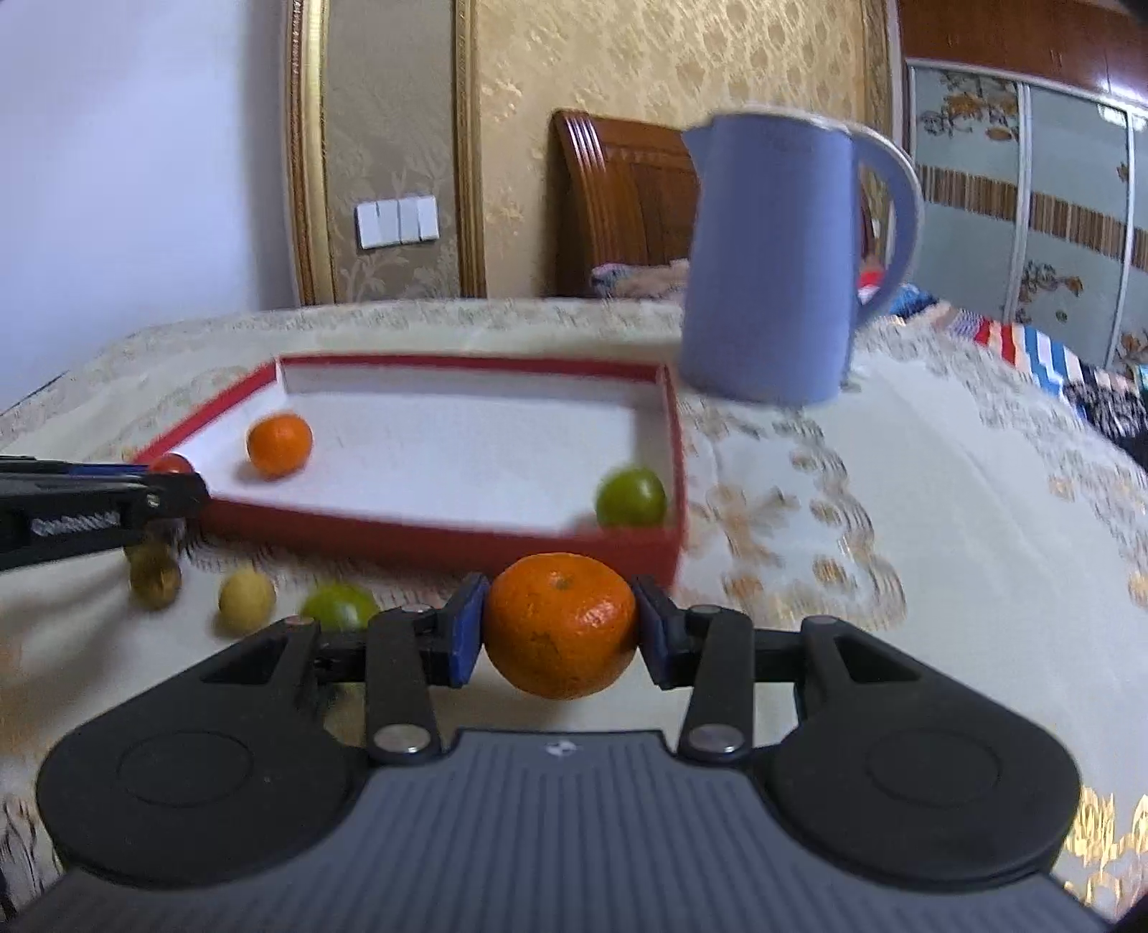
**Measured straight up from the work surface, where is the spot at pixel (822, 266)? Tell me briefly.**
It's 109mm up.

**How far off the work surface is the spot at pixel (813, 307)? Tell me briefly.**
Its height is 77mm.

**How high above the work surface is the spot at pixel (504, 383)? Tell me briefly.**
Its height is 16mm.

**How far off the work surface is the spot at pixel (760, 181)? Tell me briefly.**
Its height is 168mm.

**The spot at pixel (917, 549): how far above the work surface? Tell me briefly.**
It's 0mm up.

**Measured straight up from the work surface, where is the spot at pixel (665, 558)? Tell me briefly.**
Its height is 23mm.

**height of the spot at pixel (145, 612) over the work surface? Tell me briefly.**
It's 0mm up.

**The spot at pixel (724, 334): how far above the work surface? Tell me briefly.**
Its height is 45mm.

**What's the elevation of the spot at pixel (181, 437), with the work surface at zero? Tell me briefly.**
Its height is 25mm.

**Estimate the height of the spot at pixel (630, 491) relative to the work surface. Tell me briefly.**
Its height is 30mm.

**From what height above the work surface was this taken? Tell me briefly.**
It's 164mm up.

